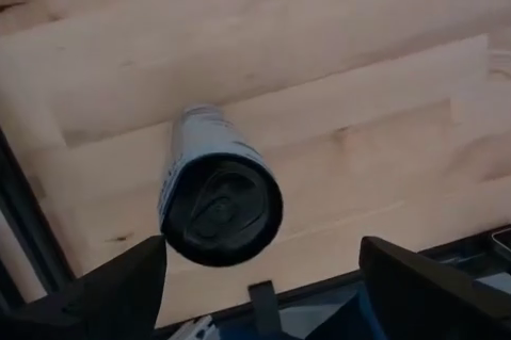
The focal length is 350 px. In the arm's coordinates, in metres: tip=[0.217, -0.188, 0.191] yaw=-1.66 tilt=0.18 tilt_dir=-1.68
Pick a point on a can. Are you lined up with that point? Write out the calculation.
Can: at (221, 206)
Going straight down, the gripper lands at: (244, 202)
Gap right in the picture ≈ -0.010 m
Gap up in the picture ≈ -0.001 m
Picture right, in the arm's axes = (cos(yaw), sin(yaw)) = (cos(-1.66), sin(-1.66)) = (-0.089, -0.996)
Picture up, in the arm's axes = (-sin(yaw), cos(yaw)) = (0.996, -0.089)
Move = gap right × picture right + gap up × picture up = -0.010 × (-0.089, -0.996) + (-0.001) × (0.996, -0.089) = (0.000, 0.010) m
Target = tip + move = (0.217, -0.188) + (0.000, 0.010) = (0.217, -0.178) m
Distance to move = √(0.000² + 0.010²) = 0.010 m
Lined up (within 0.02 m)? 0.010 < 0.02, so yes
